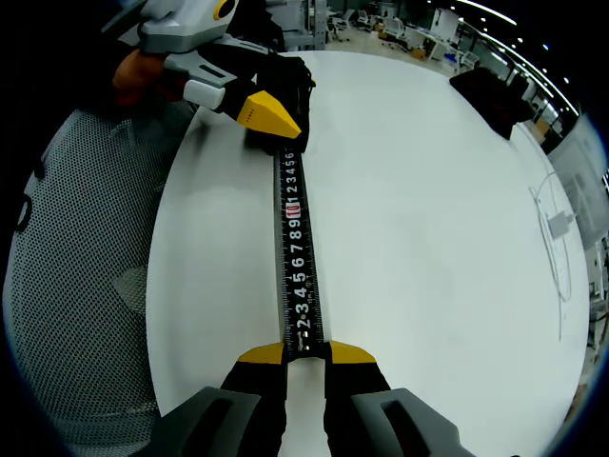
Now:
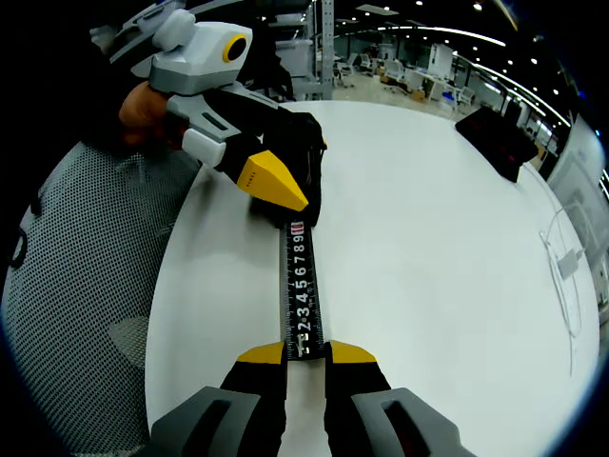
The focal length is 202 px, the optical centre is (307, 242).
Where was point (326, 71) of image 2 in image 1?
[319, 25]
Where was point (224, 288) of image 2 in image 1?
[221, 214]
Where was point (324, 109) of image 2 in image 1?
[317, 57]
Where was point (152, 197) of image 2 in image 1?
[149, 146]
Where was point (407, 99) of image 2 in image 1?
[406, 56]
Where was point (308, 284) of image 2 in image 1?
[300, 199]
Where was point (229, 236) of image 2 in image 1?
[226, 169]
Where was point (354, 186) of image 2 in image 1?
[344, 122]
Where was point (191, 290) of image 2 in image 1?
[190, 221]
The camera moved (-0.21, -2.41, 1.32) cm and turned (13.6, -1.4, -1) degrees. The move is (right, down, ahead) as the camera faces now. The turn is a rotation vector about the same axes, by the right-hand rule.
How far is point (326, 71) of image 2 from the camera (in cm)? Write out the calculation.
In image 1: (319, 25)
Lens distortion: too large to triangulate
Depth ≈ 65.0 cm
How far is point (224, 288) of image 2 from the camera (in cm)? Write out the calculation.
In image 1: (221, 214)
Lens distortion: too large to triangulate
Depth ≈ 15.1 cm
